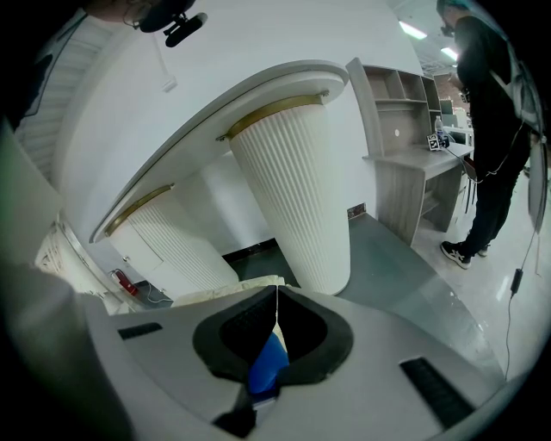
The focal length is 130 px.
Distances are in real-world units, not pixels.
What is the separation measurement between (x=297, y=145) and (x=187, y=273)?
0.653 m

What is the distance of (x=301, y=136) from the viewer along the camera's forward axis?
228 mm

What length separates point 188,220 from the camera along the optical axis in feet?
1.938

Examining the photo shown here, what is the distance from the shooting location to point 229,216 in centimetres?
84.6

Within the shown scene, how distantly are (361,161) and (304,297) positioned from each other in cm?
95.0

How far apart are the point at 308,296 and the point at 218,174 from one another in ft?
2.634

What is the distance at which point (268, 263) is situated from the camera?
2.937 ft

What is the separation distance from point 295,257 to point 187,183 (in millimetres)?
774

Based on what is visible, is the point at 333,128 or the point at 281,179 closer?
the point at 281,179

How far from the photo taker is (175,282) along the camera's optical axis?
468mm

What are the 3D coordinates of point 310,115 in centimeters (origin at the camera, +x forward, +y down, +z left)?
(21.5, -21.0, -6.6)

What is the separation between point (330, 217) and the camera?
13.07 inches

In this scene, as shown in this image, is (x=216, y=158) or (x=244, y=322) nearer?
(x=244, y=322)

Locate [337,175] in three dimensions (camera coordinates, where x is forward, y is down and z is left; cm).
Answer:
(29.6, -11.2, -15.1)

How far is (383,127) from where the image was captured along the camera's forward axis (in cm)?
52.1

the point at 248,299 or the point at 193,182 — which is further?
the point at 193,182

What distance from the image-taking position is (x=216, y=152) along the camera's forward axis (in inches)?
18.28
